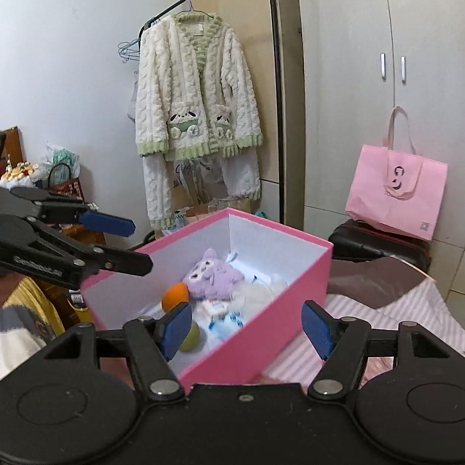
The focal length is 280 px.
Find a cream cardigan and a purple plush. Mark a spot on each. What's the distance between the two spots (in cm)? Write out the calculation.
Cream cardigan: at (197, 94), depth ~ 98.2 cm
Purple plush: at (212, 276), depth ~ 40.4 cm
Gap in the image plane ~ 66.6 cm
Depth gap = 98.2 - 40.4 = 57.8 cm
Total distance = sqrt(gap in the image plane**2 + depth gap**2) = sqrt(66.6**2 + 57.8**2) = 88.2 cm
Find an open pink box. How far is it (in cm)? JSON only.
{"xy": [279, 309], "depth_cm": 29.1}
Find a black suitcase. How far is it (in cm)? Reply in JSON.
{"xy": [375, 244], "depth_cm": 83.0}
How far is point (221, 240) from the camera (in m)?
0.494
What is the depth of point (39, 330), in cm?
74.6
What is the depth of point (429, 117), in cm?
69.6
